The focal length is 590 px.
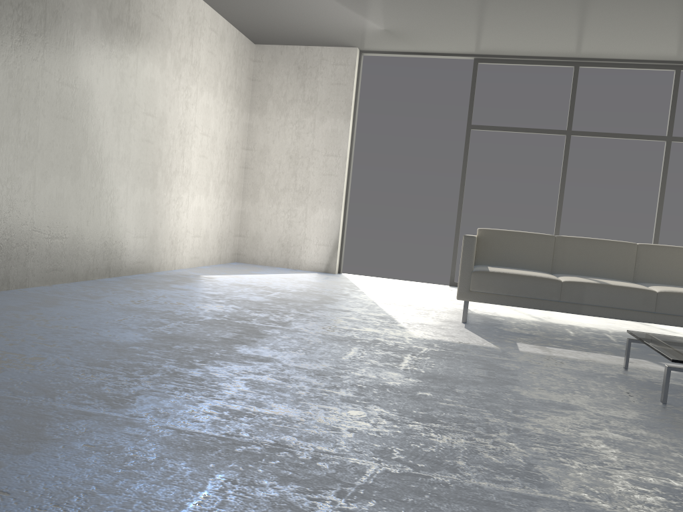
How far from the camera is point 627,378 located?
2.79 meters

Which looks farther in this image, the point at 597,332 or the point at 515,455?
the point at 597,332

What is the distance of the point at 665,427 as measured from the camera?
2.08m

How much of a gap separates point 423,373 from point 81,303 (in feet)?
6.61

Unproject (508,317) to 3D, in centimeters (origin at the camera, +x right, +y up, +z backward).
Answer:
(126, -47, -447)

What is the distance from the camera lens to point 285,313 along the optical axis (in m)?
3.70

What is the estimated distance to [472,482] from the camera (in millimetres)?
1464

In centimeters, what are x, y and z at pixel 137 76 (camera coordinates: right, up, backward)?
(-158, 139, -459)

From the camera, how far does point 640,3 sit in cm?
457

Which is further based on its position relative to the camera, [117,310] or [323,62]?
[323,62]

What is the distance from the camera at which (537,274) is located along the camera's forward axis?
3.93 metres

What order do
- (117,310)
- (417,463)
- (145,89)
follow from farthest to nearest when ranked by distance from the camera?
(145,89)
(117,310)
(417,463)

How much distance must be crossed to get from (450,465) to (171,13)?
15.1 feet

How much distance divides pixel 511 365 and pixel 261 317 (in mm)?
1442

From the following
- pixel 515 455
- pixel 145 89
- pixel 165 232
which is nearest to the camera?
pixel 515 455

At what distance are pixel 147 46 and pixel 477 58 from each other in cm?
346

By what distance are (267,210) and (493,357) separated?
424 cm

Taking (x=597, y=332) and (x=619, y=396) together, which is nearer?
(x=619, y=396)

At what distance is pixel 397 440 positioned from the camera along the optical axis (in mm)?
1699

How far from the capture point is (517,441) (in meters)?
1.79

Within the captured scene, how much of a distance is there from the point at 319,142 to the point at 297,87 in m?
0.67

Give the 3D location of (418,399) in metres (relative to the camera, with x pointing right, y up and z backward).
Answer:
(0.28, -0.51, -2.13)

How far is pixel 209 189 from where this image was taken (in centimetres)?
601
